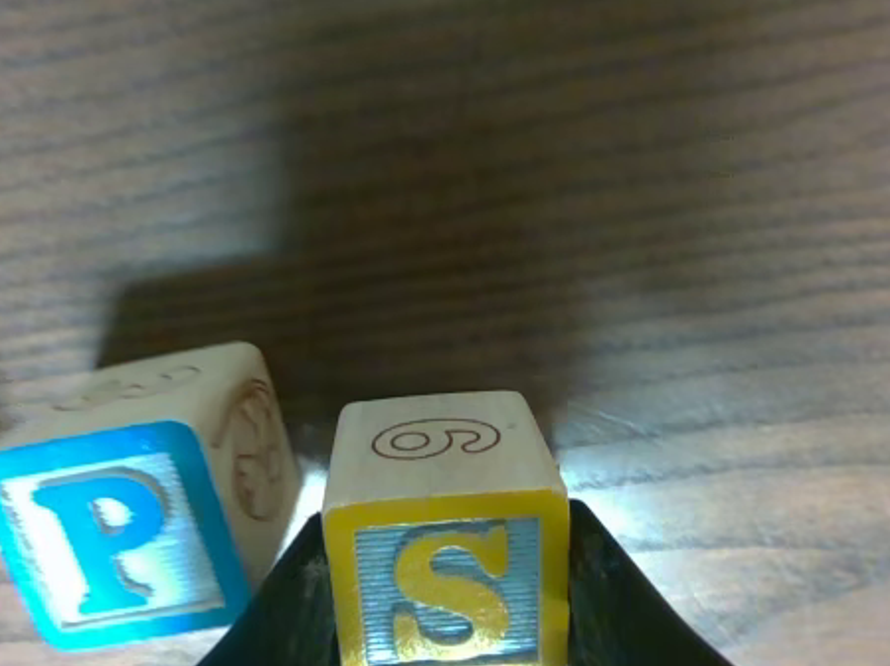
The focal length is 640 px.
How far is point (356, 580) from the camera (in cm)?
7.8
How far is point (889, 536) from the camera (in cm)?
11.2
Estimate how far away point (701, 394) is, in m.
0.105
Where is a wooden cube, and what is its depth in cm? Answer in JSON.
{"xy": [447, 497], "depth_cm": 7.6}
